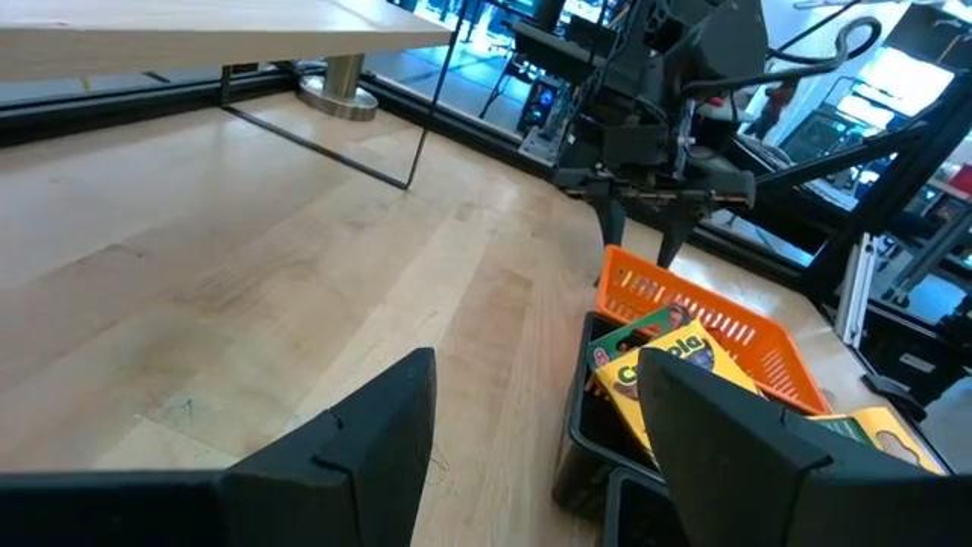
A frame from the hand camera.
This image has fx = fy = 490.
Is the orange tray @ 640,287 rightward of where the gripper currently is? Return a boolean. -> True
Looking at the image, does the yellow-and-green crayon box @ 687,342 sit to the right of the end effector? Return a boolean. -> True
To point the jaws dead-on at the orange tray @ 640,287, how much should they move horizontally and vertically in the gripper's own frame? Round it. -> Right 11 cm, down 8 cm.
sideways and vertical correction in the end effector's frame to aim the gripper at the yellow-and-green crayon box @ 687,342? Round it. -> Right 10 cm, down 7 cm.
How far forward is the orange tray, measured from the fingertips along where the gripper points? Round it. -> Approx. 26 cm.
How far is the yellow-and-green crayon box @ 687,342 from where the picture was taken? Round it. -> Approx. 27 cm.
